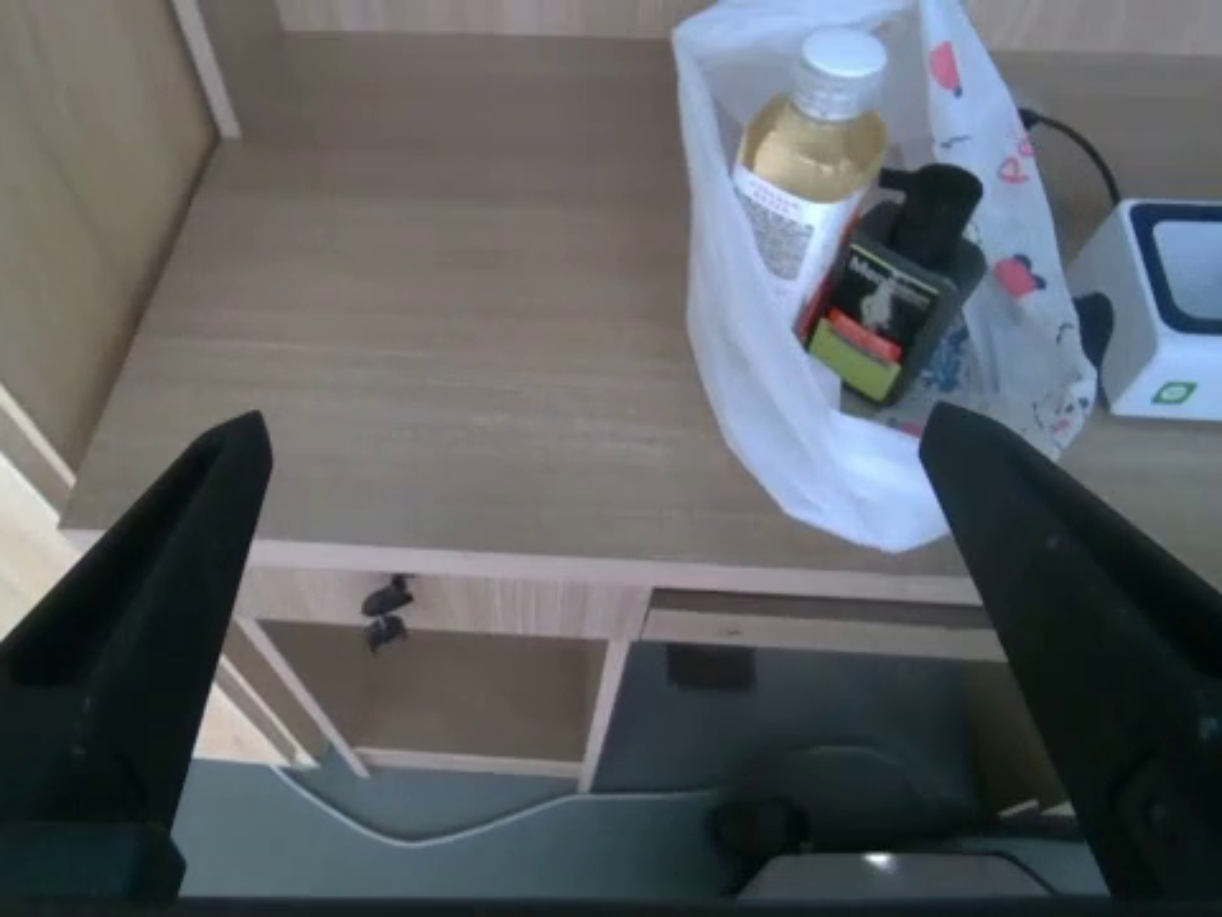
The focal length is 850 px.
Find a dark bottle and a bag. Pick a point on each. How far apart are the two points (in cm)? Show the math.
Dark bottle: pixel (907, 276), depth ≈ 40.3 cm
Bag: pixel (833, 462), depth ≈ 36.3 cm
Offset in the image plane ≈ 10.4 cm
Depth offset = 40.3 - 36.3 = 4.0 cm
Total distance = √(offset in the image plane² + depth offset²) = √(10.4² + 4.0²) = 11.1 cm
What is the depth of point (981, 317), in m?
0.454
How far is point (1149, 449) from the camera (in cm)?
45.5
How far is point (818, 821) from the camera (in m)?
1.013
